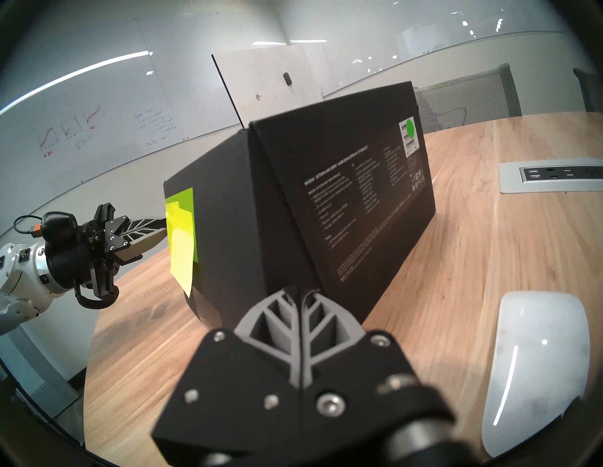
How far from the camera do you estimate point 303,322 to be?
8.9 centimetres

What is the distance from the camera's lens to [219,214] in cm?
13.7

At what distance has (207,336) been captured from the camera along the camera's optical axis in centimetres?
7.5

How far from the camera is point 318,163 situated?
0.129 meters

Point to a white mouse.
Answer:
[538,368]

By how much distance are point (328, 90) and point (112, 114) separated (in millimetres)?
2324

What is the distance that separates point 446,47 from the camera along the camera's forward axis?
1.732 meters

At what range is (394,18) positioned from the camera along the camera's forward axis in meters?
1.855

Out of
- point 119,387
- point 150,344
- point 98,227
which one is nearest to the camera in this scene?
point 119,387

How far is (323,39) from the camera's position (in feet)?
7.938

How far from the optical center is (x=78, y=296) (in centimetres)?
23.0

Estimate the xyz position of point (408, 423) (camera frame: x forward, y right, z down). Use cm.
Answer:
(4.2, 2.4, 4.3)

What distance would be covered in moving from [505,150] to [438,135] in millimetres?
355

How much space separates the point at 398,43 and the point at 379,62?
0.271 meters

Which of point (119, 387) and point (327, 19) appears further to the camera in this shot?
point (327, 19)

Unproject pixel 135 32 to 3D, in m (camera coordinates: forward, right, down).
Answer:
(1.494, -1.383, -1.653)

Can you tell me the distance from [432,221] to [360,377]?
0.248 metres

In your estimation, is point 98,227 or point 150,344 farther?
point 98,227
